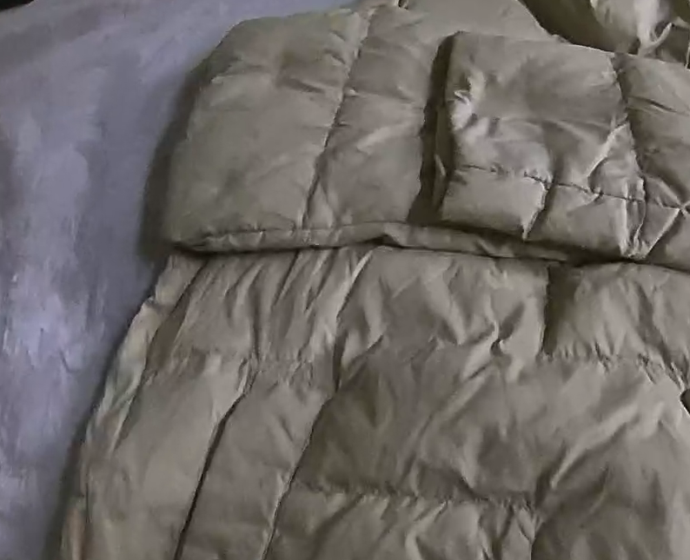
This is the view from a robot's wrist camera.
camera to point [671, 386] distance pls
7.3 inches
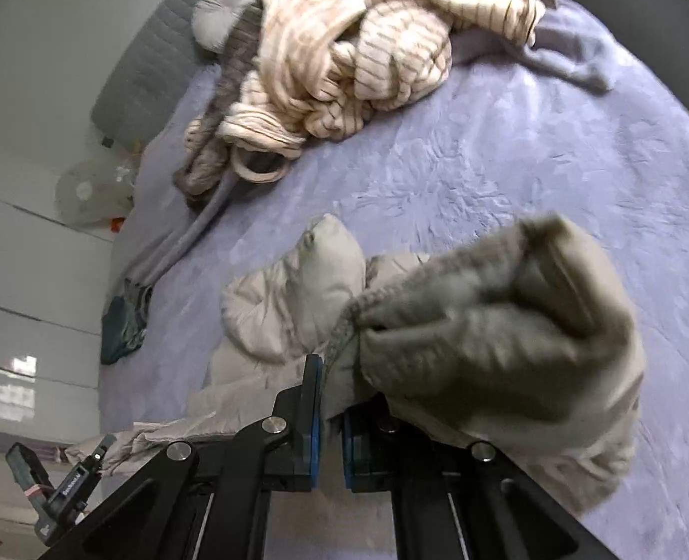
camera to point [411, 202] distance pls
13.3 inches
